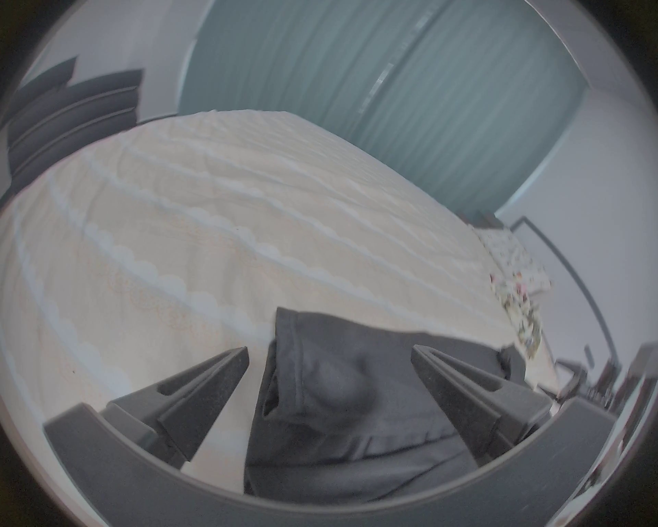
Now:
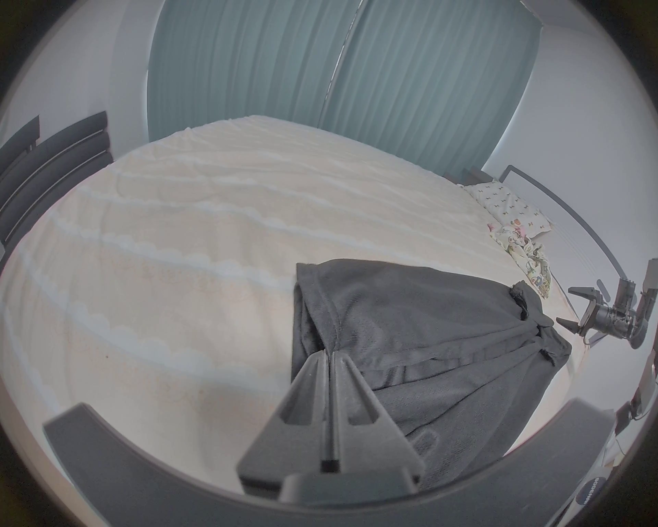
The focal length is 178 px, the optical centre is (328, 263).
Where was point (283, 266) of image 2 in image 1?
[265, 309]
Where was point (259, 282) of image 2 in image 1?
[234, 327]
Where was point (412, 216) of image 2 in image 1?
[418, 262]
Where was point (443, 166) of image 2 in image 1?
[459, 203]
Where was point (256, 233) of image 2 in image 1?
[244, 263]
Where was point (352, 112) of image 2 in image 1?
[382, 130]
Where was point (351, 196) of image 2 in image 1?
[360, 229]
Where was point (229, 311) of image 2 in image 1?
[195, 357]
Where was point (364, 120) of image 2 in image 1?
[392, 141]
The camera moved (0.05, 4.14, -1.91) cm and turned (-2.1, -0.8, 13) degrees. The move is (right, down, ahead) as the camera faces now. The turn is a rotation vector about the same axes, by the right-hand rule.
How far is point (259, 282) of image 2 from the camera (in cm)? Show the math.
Same point in image 1: (234, 327)
Lens distortion: too large to triangulate
Estimated depth ≈ 13.9 cm
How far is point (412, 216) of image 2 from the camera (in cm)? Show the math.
Same point in image 1: (418, 262)
Lens distortion: too large to triangulate
Estimated depth ≈ 33.6 cm
